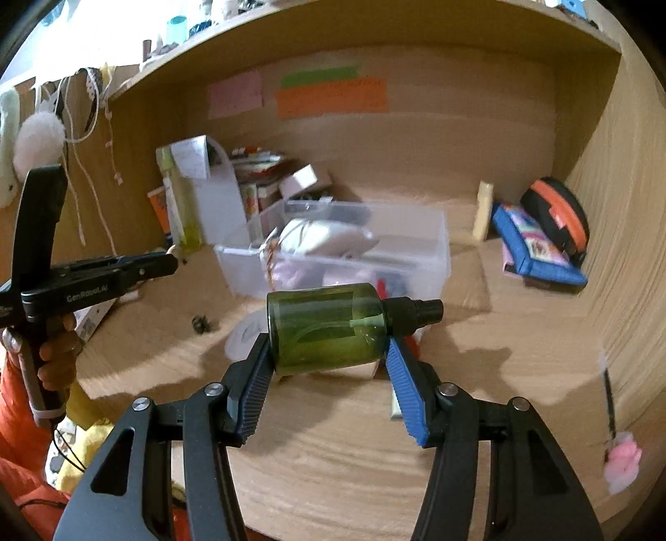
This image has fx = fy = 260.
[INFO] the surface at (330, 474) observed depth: 144 millimetres.
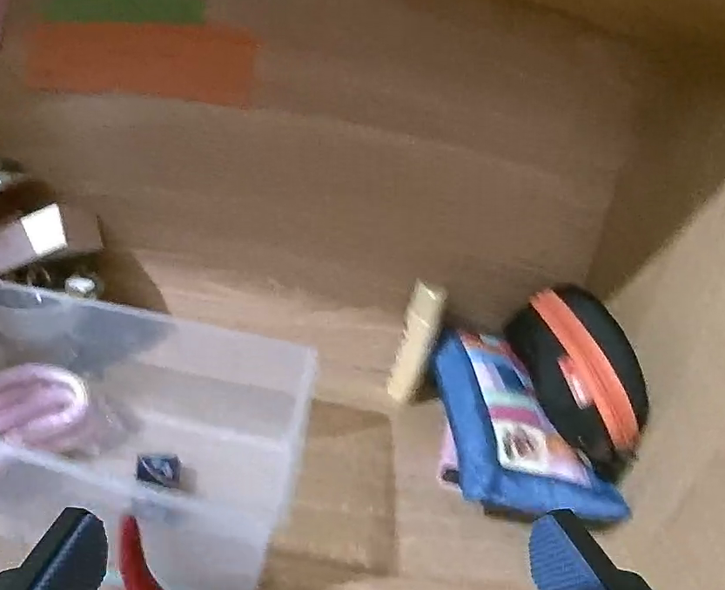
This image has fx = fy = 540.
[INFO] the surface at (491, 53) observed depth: 399 millimetres.
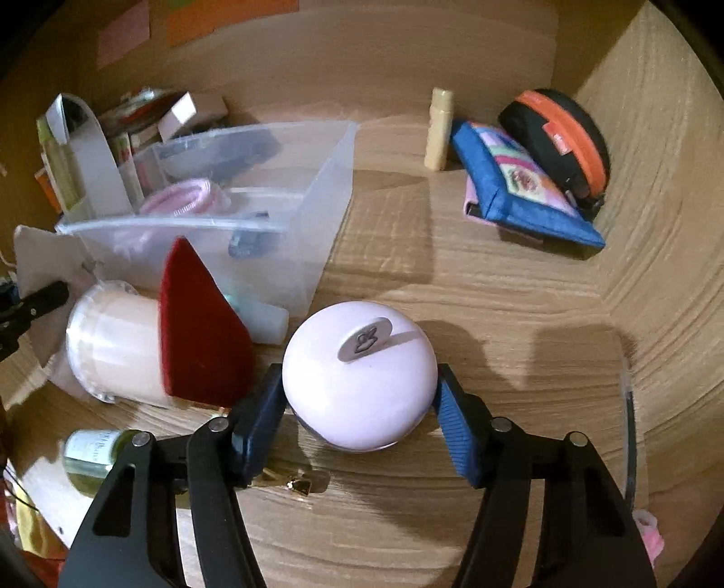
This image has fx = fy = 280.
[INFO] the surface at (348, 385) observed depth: 89 millimetres.
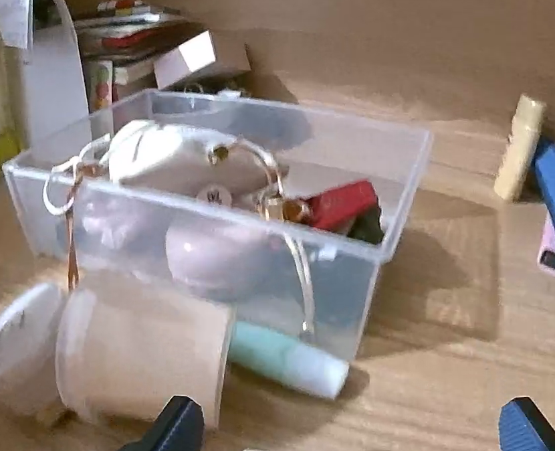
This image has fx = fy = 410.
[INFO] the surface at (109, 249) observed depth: 239 millimetres.
